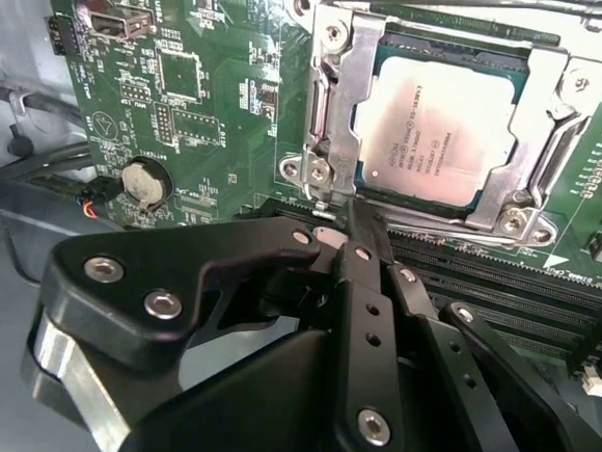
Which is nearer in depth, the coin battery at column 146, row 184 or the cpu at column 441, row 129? cpu
